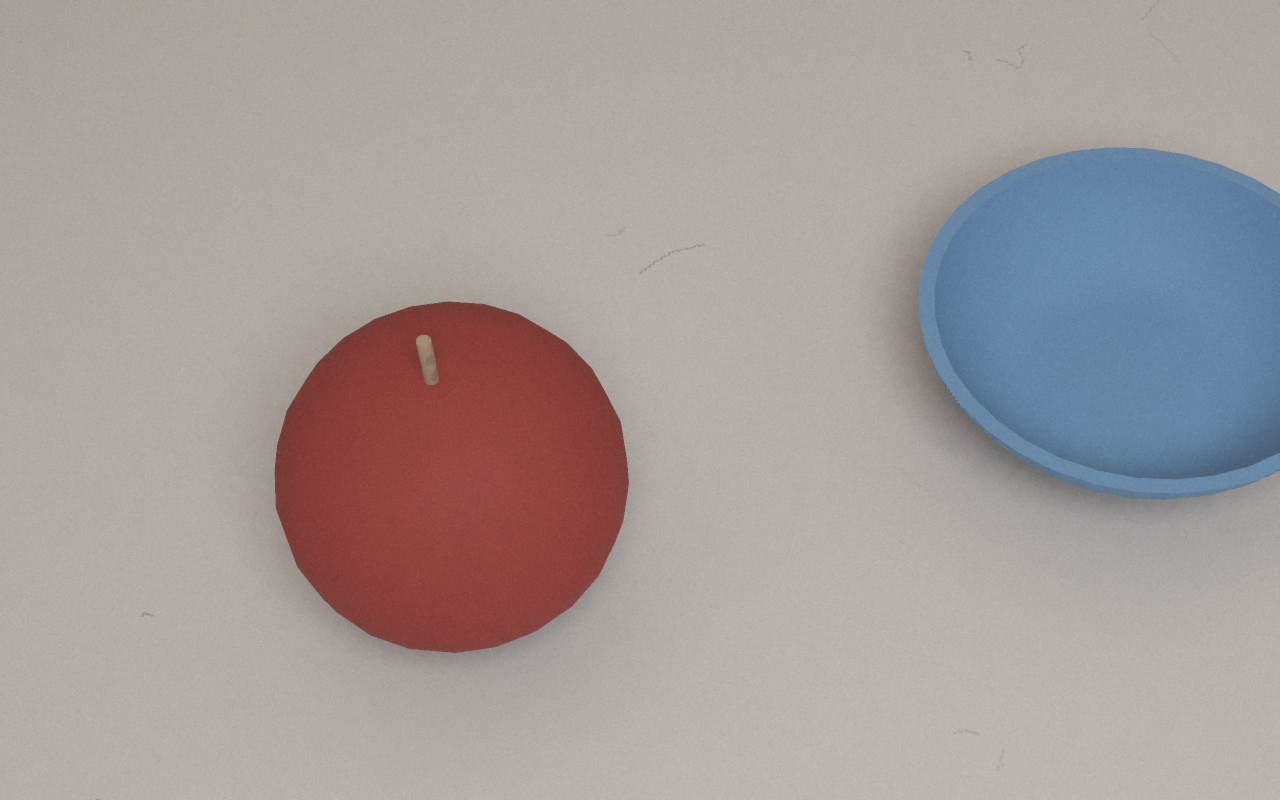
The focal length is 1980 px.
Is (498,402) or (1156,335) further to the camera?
(1156,335)

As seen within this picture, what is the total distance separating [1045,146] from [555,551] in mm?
164

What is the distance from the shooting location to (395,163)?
1.426ft

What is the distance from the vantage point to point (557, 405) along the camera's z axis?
329mm

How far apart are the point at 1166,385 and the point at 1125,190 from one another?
0.137 feet

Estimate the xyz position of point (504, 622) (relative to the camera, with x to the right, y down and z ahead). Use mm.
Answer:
(-23, 37, 333)

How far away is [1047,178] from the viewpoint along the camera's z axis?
395mm

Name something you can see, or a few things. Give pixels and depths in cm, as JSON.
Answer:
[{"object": "bowl", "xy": [1115, 320], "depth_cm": 39.4}]

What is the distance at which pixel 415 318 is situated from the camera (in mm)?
339

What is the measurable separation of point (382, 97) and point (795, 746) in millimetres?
185

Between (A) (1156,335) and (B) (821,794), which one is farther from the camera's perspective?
(A) (1156,335)

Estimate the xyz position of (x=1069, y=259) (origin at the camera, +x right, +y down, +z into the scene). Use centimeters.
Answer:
(8.7, -2.8, 40.0)

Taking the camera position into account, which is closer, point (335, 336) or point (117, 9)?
point (335, 336)

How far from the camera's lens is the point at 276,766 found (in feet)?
1.14

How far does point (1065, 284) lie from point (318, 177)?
0.16m

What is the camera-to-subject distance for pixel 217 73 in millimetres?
454

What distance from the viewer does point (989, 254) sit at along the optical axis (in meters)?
0.39

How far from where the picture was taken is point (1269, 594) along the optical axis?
0.36 m
